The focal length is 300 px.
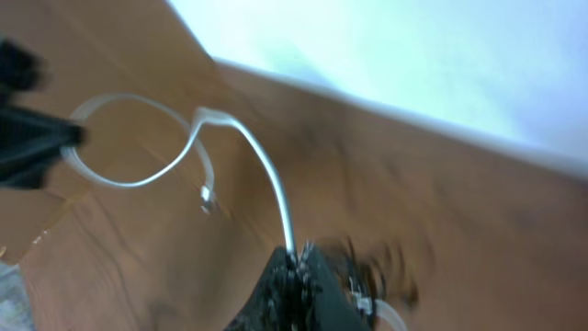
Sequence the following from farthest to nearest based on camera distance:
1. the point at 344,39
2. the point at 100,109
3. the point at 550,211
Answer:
the point at 100,109 → the point at 344,39 → the point at 550,211

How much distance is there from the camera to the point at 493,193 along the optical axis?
43.8 centimetres

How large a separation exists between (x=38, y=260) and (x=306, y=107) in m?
0.83

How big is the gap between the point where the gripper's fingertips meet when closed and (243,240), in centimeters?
49.9

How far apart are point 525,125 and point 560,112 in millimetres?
50

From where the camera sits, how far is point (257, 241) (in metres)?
0.56

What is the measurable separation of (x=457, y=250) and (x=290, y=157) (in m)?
0.34

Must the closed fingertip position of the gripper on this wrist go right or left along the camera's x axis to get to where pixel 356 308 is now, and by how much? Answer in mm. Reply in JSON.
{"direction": "right", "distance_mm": 95}

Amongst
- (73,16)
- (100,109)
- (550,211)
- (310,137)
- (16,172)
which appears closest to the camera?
(16,172)

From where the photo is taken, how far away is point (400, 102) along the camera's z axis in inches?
22.07

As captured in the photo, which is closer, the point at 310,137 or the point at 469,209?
the point at 469,209

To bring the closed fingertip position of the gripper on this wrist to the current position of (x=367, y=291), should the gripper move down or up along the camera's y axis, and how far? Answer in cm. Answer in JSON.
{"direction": "down", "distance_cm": 15.3}

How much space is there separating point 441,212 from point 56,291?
0.87m

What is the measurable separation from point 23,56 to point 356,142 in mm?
489

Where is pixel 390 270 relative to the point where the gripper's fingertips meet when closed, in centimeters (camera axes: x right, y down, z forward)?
(14.7, 12.3, 34.6)

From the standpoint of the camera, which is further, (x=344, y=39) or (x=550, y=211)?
(x=344, y=39)

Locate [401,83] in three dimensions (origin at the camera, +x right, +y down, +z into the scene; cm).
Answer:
(19.2, -14.0, 51.5)

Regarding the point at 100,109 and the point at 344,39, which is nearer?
the point at 344,39

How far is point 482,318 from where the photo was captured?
0.37m

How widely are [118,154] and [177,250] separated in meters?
0.45

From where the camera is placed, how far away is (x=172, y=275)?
23.60 inches

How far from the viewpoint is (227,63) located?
0.93m

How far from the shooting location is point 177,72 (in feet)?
3.07

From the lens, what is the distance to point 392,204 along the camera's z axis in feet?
1.61

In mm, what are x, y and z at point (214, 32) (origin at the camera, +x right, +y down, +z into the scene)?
(-215, -370, 835)

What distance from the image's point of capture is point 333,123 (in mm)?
631

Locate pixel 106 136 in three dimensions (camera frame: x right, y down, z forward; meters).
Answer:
(-0.534, -0.080, 0.855)
